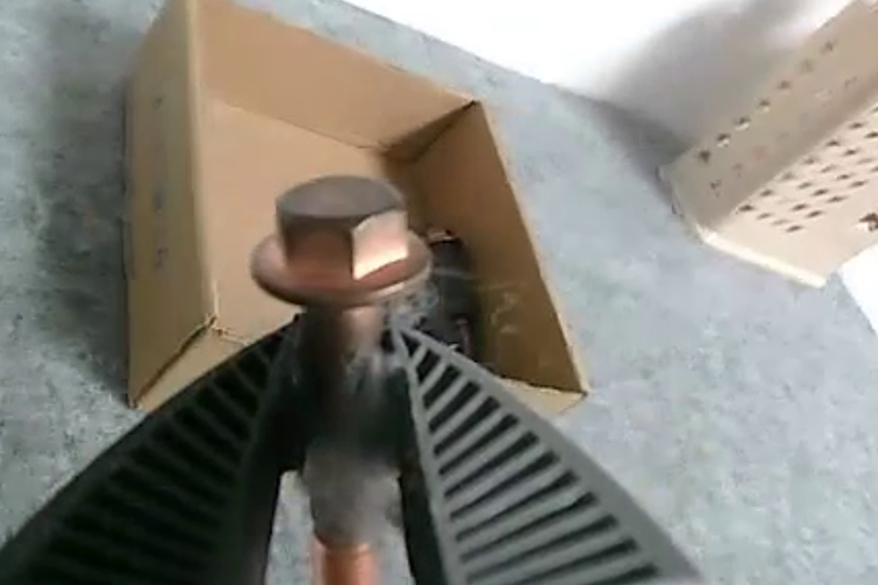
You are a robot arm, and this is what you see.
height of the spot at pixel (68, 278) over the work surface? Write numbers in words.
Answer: zero centimetres
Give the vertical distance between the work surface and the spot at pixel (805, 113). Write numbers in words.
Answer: ten centimetres
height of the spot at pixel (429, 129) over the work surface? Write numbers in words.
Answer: three centimetres
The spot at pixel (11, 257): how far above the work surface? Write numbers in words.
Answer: zero centimetres
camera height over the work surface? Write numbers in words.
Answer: twenty-three centimetres
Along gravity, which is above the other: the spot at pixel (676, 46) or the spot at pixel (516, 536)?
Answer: the spot at pixel (516, 536)
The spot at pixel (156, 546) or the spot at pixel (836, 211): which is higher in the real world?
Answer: the spot at pixel (156, 546)
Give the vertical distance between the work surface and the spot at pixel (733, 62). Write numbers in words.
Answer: seven centimetres
